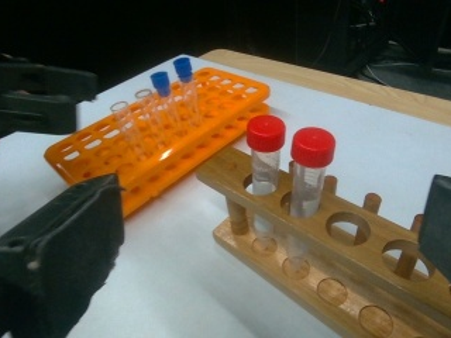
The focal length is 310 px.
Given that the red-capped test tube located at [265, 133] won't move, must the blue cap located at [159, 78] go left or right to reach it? Right.
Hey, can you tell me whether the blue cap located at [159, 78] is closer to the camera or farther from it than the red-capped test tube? Farther.
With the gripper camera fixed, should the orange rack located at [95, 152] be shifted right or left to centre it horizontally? Right.
